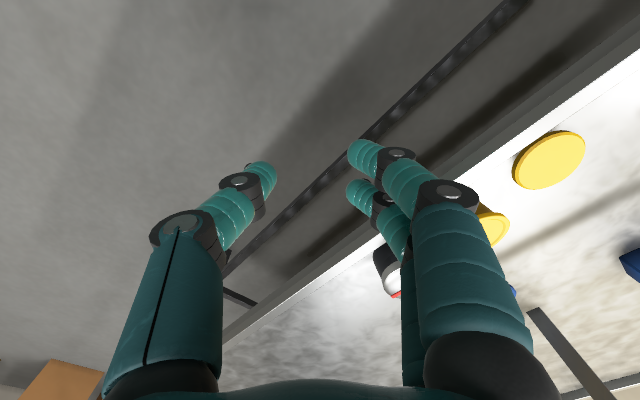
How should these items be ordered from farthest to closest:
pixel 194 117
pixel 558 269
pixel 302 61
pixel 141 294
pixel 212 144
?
pixel 212 144, pixel 194 117, pixel 302 61, pixel 558 269, pixel 141 294

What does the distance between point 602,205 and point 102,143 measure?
1.778 meters

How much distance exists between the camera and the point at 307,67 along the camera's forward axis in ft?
3.390

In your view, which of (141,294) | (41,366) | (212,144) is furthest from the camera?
(41,366)

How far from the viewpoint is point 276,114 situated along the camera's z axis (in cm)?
114.0

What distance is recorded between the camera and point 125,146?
121.4 centimetres

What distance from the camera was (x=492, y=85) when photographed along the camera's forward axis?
1.086 m

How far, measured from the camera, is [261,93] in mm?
1088

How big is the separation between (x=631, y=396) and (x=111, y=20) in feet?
18.254

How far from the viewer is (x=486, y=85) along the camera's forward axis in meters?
1.086

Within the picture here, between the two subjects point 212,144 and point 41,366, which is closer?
point 212,144

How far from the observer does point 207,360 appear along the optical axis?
0.170 feet

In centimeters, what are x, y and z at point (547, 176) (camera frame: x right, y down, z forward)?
(33.3, -3.4, 35.2)

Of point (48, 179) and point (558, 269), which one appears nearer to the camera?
point (558, 269)

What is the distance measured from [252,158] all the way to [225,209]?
123.3cm

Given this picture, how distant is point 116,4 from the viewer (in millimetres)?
906

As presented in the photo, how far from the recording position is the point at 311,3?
0.915 meters

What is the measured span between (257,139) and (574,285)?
1206 mm

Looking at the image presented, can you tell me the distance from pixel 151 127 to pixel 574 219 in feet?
4.959

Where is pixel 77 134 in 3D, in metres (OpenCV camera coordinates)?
(-1.188, -0.321, 1.176)

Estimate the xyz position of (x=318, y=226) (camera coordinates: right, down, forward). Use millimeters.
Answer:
(-10, 169, 1529)

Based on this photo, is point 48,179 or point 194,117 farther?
point 48,179

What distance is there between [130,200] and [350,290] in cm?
147.5
